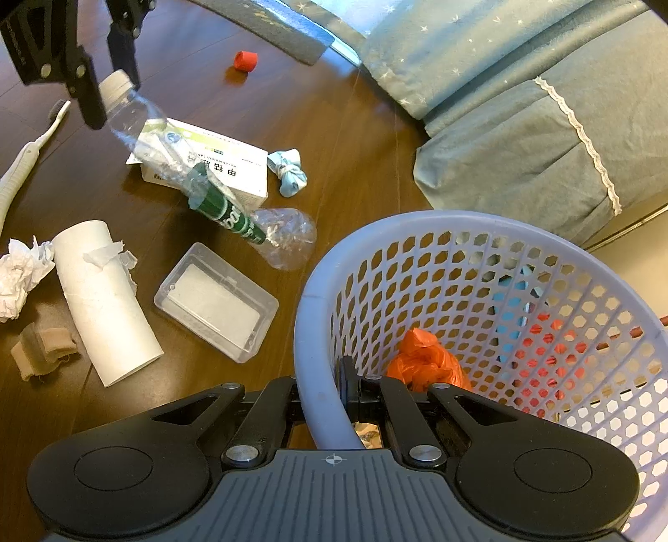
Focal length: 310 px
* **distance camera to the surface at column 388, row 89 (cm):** 63.9
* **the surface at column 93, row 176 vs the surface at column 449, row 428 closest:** surface at column 449, row 428
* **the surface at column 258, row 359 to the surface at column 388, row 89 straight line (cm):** 71.5
